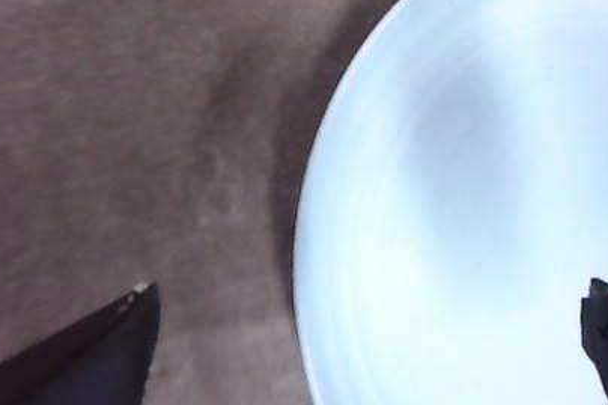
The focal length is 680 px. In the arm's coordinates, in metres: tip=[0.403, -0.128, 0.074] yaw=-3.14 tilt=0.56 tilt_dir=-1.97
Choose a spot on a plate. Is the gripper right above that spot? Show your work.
Plate: at (604, 94)
Spot straight below the gripper: (323, 295)
Offset right in the image ≈ 0.095 m
Offset up in the image ≈ 0.065 m
Image right, in the arm's axes = (cos(yaw), sin(yaw)) = (cos(-3.14), sin(-3.14)) = (-1.000, -0.002)
Image up, in the arm's axes = (-sin(yaw), cos(yaw)) = (0.002, -1.000)
Move = offset right * image right + offset up * image up = 0.095 * (-1.000, -0.002) + 0.065 * (0.002, -1.000) = (-0.095, -0.065) m
Goal = tip + move = (0.403, -0.128) + (-0.095, -0.065) = (0.308, -0.193) m
Length of the move = sqrt((-0.095)^2 + (-0.065)^2) = 0.115 m
Lined up (within 0.02 m)? 0.115 >= 0.02, so no
